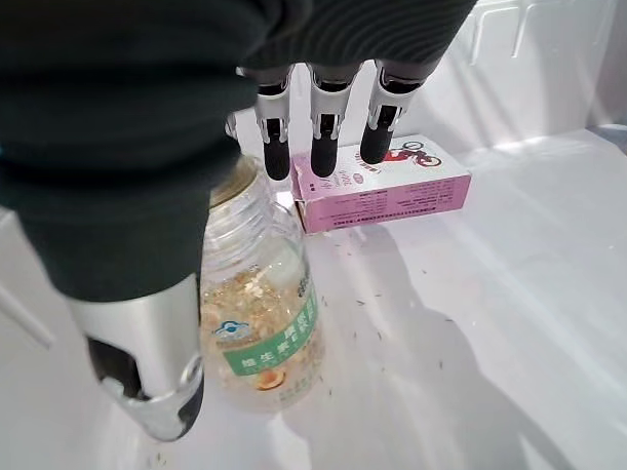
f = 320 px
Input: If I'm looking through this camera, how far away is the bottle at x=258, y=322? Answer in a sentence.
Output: The estimated depth of the bottle at x=258, y=322 from the camera is 10 centimeters.
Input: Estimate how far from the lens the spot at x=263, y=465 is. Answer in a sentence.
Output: The depth of the spot at x=263, y=465 is 12 centimeters.
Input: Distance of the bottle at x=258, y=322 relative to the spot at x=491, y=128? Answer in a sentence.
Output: The direct distance between the spot at x=491, y=128 and the bottle at x=258, y=322 works out to 25 centimeters.
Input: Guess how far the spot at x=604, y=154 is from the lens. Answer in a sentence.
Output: The spot at x=604, y=154 is at a depth of 24 centimeters.
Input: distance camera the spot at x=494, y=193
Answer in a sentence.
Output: Relative to the camera, the spot at x=494, y=193 sits at a depth of 22 centimeters.
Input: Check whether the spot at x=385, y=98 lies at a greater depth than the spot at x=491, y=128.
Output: no
